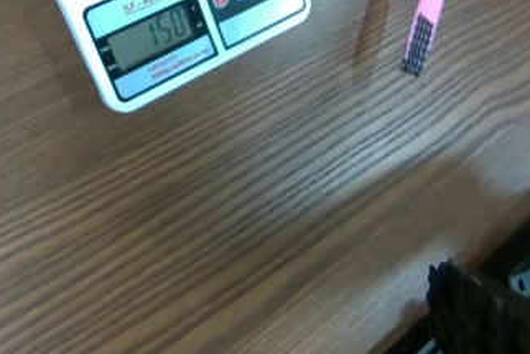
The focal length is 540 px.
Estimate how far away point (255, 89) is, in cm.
34.9
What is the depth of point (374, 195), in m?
0.389
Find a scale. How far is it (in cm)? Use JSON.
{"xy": [173, 0], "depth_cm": 30.3}
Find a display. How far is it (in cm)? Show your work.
Position in the image: (158, 32)
Edges: (113, 56), (190, 18)
Apparent span = √((190 - 113)² + (56 - 18)²) = 86 px
Real span ≈ 5.0 cm
Distance = focal length × real span / apparent span = 540 × 5.0 / 86 = 31.4 cm
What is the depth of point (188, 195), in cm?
32.7
